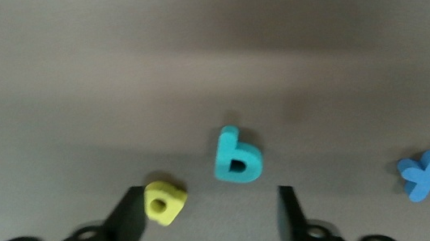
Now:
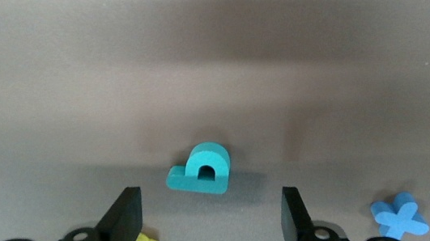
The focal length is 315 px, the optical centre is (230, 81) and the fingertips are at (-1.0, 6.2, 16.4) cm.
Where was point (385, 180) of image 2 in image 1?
[413, 137]
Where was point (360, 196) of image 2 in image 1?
[387, 154]
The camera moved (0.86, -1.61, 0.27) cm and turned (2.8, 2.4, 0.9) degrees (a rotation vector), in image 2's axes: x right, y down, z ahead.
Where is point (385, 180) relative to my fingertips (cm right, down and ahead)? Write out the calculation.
In image 1: (413, 137)
Lens distortion: small
Without the rotation = (413, 137) rotated by (-2.8, -2.4, -0.9) degrees = (398, 149)
Parallax in y = 149 − 180 = -31 px
Pixels from centre = 149 − 81 = 68 px
Depth = (focal length × move down − pixels from centre × move ahead) ÷ parallax = (315 × (-1.61) − 68 × 0.27) ÷ (-31) = (-507.15 − 18.36) ÷ (-31) = -525.51 ÷ (-31) = 17.0 cm
Right of the camera = (x − centre x) × depth ÷ focal length = (385 − 230) × 17.0 ÷ 315 = 8.4 cm
Down from the camera = (y − centre y) × depth ÷ focal length = (180 − 81) × 17.0 ÷ 315 = 5.3 cm
Offset = (right, down, depth) − fingertips = (8.4, 5.3, 17.0) − (-1.0, 6.2, 16.4) = (9.4, -0.9, 0.6) cm
Would the fingertips close on that exact spot? no
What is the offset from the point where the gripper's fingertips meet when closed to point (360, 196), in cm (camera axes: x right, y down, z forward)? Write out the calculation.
In image 1: (387, 154)
Lens distortion: small
Without the rotation = (387, 154) rotated by (-2.8, -2.4, -0.9) degrees = (374, 166)
Parallax in y = 166 − 196 = -30 px
Pixels from centre = 166 − 81 = 85 px
Depth = (focal length × move down − pixels from centre × move ahead) ÷ parallax = (315 × (-1.61) − 85 × 0.27) ÷ (-30) = (-507.15 − 22.95) ÷ (-30) = -530.1 ÷ (-30) = 17.7 cm
Right of the camera ≈ 7.4 cm
Down from the camera ≈ 6.6 cm
Offset = (right, down, depth) − fingertips = (7.4, 6.6, 17.7) − (-1.0, 6.2, 16.4) = (8.4, 0.4, 1.3) cm
Would the fingertips close on that exact spot? no
